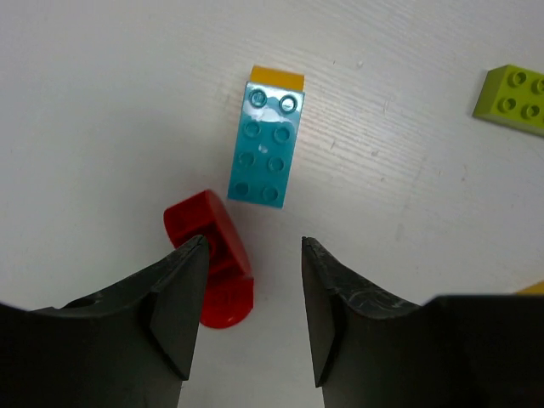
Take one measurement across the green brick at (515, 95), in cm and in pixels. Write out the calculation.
Actual span ≈ 3.5 cm
Endpoints: (507, 125), (523, 69)
Span in the image = √((523 − 507)² + (125 − 69)²) = 58 px
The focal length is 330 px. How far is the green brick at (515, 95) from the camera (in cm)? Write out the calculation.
Depth = focal length × actual span / span in the image = 330 × 3.5 / 58 = 19.9 cm
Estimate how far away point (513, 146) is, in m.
0.23
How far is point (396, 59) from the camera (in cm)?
22.5
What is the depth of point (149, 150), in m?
0.24
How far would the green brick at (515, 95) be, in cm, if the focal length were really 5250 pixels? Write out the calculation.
Depth = focal length × actual span / span in the image = 5250 × 3.5 / 58 = 316.8 cm
